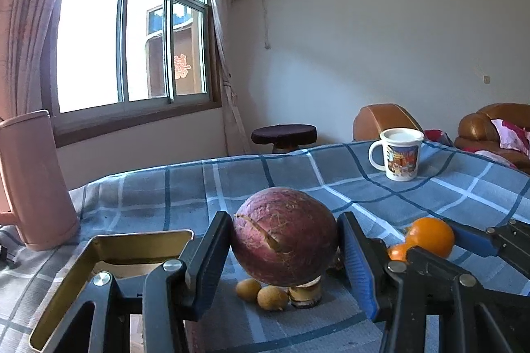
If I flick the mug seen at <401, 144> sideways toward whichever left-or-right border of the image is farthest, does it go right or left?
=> Left
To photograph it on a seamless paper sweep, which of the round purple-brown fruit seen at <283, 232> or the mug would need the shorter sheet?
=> The round purple-brown fruit
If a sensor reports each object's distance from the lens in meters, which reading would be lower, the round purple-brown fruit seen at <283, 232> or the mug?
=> The round purple-brown fruit
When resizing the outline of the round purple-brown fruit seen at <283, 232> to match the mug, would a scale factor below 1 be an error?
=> Yes
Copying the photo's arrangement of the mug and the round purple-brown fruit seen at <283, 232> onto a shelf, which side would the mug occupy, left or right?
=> Right
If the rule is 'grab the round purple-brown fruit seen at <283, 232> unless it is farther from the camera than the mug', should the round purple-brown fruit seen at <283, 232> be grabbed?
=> Yes
